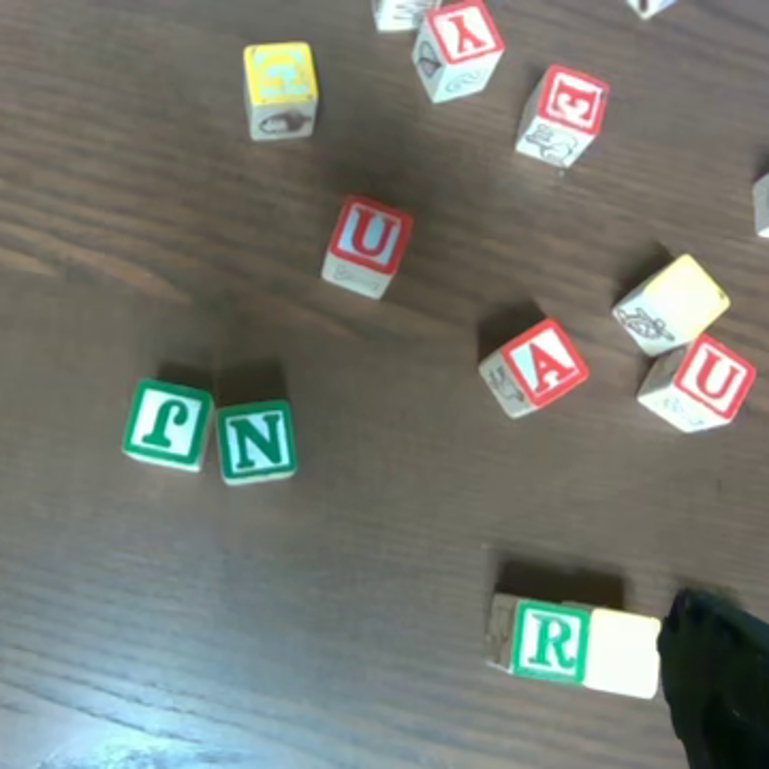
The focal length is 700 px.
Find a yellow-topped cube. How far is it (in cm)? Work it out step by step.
Location: (278, 77)
Endpoints: (245, 93), (316, 89)
Size in pixels = √((316 - 245)² + (93 - 89)²) = 71 px
Actual size ≈ 3.1 cm
Depth = focal length · actual size / size in pixels = 700 · 3.1 / 71 = 30.6 cm
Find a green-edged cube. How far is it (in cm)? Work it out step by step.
Location: (539, 631)
Endpoints: (488, 631), (587, 647)
Size in pixels = √((587 - 488)² + (647 - 631)²) = 100 px
Actual size ≈ 3.9 cm
Depth = focal length · actual size / size in pixels = 700 · 3.9 / 100 = 27.3 cm
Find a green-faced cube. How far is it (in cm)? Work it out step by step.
Location: (169, 413)
Endpoints: (160, 465), (176, 385)
Size in pixels = √((176 - 160)² + (465 - 385)²) = 82 px
Actual size ≈ 3.2 cm
Depth = focal length · actual size / size in pixels = 700 · 3.2 / 82 = 27.3 cm
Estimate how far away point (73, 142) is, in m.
0.326
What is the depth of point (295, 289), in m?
0.321
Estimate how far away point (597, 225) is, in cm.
34.2
